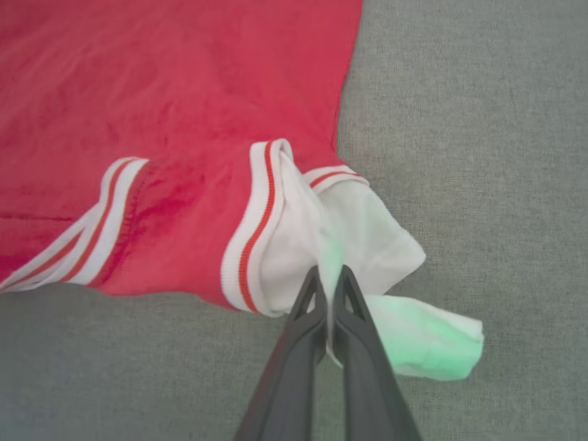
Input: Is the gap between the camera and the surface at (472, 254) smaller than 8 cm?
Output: Nope.
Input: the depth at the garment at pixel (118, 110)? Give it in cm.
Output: 22.1 cm.
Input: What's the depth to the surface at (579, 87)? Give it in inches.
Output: 7.2 in.
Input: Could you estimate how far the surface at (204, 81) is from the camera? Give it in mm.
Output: 211 mm.
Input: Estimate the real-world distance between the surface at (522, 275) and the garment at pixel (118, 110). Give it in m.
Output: 0.277 m.
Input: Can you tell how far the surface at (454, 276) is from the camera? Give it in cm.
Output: 16.3 cm.
